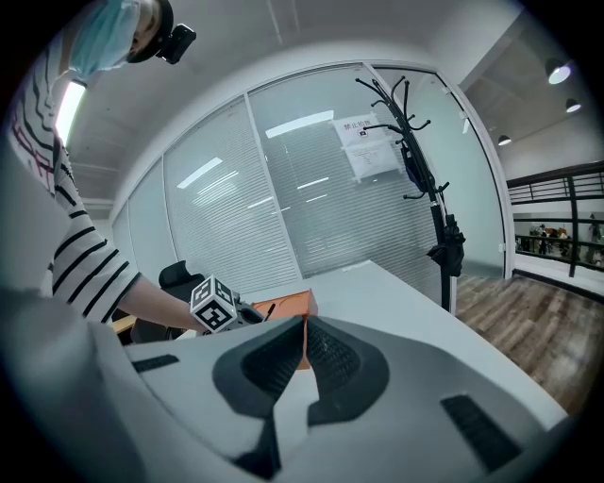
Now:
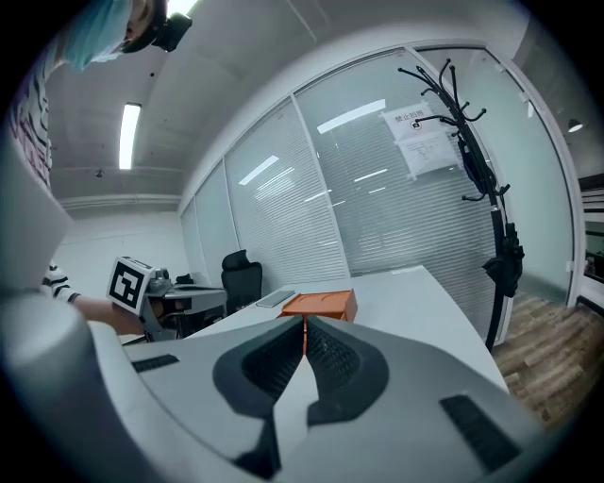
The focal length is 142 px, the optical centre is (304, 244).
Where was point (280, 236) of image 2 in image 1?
[224, 243]
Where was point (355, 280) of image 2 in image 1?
[308, 281]
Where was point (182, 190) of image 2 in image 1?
[115, 193]
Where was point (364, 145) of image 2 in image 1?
[312, 151]
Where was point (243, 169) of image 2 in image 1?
[182, 170]
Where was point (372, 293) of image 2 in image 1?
[329, 292]
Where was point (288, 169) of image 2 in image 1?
[231, 173]
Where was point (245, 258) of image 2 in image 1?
[185, 271]
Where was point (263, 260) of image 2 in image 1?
[205, 271]
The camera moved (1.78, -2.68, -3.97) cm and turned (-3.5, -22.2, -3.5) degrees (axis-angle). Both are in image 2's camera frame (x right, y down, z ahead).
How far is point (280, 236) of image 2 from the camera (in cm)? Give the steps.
Same point in image 1: (224, 243)
Lens distortion: too large to triangulate
Depth ≈ 120.2 cm
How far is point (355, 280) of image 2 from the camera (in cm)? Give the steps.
Same point in image 1: (308, 281)
Lens distortion: small
With the camera's turn undone = (308, 281) rotated by (3.5, 22.2, 3.5) degrees = (364, 277)
Parallax in x = 364 − 355 = 9 px, too small to triangulate
Depth ≈ 84.8 cm
